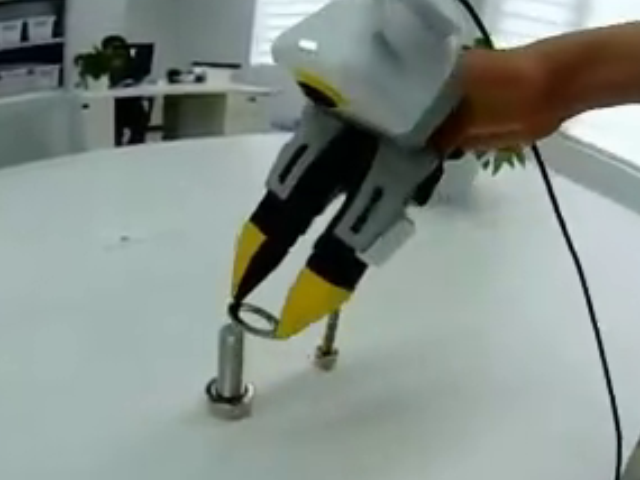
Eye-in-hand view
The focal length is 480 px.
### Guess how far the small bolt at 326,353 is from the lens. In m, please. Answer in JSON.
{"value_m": 0.39}

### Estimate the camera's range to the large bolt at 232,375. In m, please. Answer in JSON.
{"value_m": 0.31}

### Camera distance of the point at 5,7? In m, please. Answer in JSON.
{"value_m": 3.47}

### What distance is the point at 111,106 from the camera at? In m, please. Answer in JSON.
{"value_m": 2.62}

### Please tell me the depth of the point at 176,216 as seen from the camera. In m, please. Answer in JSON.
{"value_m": 0.68}

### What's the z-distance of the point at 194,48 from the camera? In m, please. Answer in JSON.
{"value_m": 4.92}

